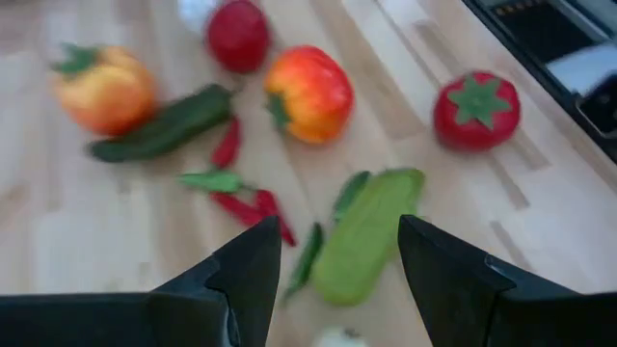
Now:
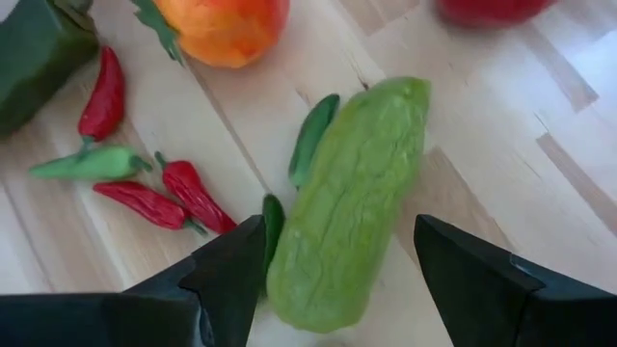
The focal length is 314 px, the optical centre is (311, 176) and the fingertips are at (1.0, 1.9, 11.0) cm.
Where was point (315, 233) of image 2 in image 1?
[344, 249]
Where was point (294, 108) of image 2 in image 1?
[341, 174]
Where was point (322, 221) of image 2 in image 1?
[349, 243]
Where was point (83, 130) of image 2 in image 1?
[213, 160]
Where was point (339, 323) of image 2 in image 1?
[353, 300]
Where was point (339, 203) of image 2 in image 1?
[359, 234]
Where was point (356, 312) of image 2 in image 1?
[363, 297]
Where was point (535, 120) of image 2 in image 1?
[490, 211]
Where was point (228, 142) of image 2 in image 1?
[297, 185]
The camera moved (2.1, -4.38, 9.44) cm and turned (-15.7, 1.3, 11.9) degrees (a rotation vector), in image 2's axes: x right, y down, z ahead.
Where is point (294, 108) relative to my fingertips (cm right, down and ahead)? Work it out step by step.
In image 1: (341, 174)
Lens distortion: small
Without the rotation = (341, 174) rotated by (15.7, -1.3, -11.9) degrees = (325, 81)
Disparity in x = 325 - 294 = 31 px
Pixels from centre = 325 - 311 = 14 px
Depth = (focal length * move right - pixels from centre * move ahead) / disparity = (314 * 2.1 - 14 * 9.44) / 31 = (659.4 - 132.16) / 31 = 527.24 / 31 = 17.0 cm
Right of the camera = (x - centre x) * depth / focal length = (294 - 311) * 17.0 / 314 = -0.9 cm
Down from the camera = (y - centre y) * depth / focal length = (108 - 176) * 17.0 / 314 = -3.7 cm
From the fingertips = (right, down, depth) - fingertips = (-0.9, -3.7, 17.0) - (1.0, 1.9, 11.0) = (-1.9, -5.6, 6.0) cm
Is that point where the fingertips would close? no
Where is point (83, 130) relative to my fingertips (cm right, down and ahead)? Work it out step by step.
In image 1: (213, 160)
Lens distortion: small
Without the rotation = (213, 160) rotated by (15.7, -1.3, -11.9) degrees = (190, 94)
Disparity in x = 190 - 83 = 107 px
Pixels from centre = 190 - 311 = -121 px
Depth = (focal length * move right - pixels from centre * move ahead) / disparity = (314 * 2.1 - (-121) * 9.44) / 107 = (659.4 - (-1142.24)) / 107 = 1801.64 / 107 = 16.8 cm
Right of the camera: about -12.4 cm
Down from the camera: about -2.5 cm
From the fingertips = (right, down, depth) - fingertips = (-12.4, -2.5, 16.8) - (1.0, 1.9, 11.0) = (-13.4, -4.4, 5.8) cm
Is that point where the fingertips would close? no
